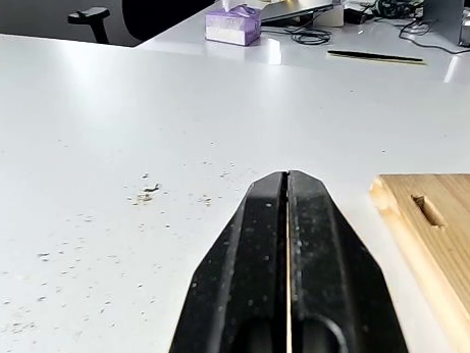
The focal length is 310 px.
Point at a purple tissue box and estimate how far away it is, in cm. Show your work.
Location: (238, 27)
Opposite edges: (206, 25), (260, 25)
Size in pixels = 260 - 206 = 54 px
True size ≈ 12.4 cm
Depth = focal length × true size / size in pixels = 310 × 12.4 / 54 = 71.2 cm
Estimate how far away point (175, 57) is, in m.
0.580
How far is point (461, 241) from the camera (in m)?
0.229
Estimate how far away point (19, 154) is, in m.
0.306
